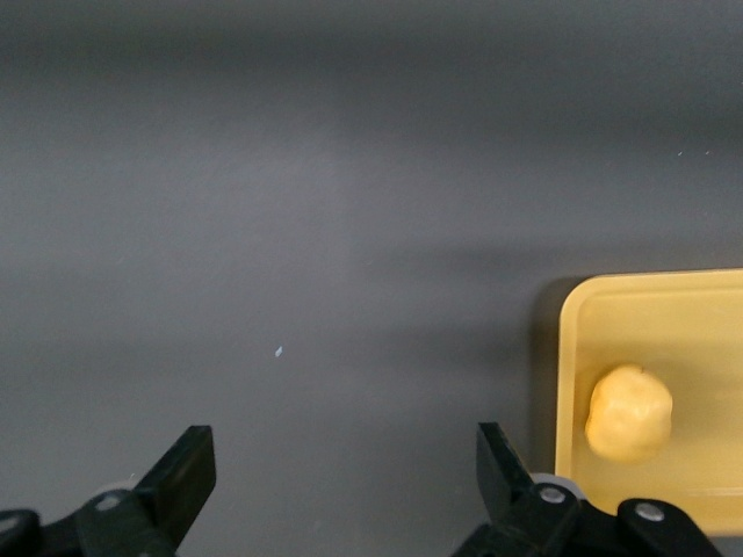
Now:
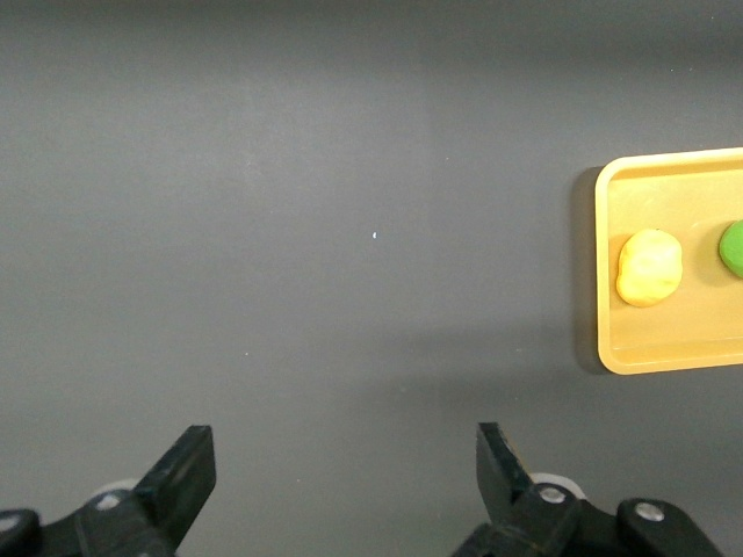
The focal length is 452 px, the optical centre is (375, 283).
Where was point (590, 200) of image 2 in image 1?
[559, 319]
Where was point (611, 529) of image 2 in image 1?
on the gripper
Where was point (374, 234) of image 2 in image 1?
[280, 356]
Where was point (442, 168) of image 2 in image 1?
[366, 278]
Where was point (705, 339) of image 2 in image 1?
[703, 491]
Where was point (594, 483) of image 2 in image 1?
out of view
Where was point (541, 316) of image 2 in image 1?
hidden
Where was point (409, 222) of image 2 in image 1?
[323, 342]
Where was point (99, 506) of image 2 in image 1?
on the gripper
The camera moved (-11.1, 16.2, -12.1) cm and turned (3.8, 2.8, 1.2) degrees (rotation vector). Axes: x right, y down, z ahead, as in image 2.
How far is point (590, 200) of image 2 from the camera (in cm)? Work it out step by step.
In image 1: (559, 319)
Lens distortion: small
Corrected for the turn = (559, 319) rotated by (-3.8, -2.8, -1.2) degrees = (536, 345)
Shift in y = 345 − 200 = 145 px
Pixels from centre = 345 − 283 = 62 px
Depth = (focal length × move down − pixels from centre × move ahead) ÷ shift = (452 × 16.2 − 62 × (-12.1)) ÷ 145 = (7322.4 − (-750.2)) ÷ 145 = 8072.6 ÷ 145 = 55.7 cm
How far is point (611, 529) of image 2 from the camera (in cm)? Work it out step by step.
In image 1: it moves with the camera, so can't triangulate
Depth ≈ 9.9 cm
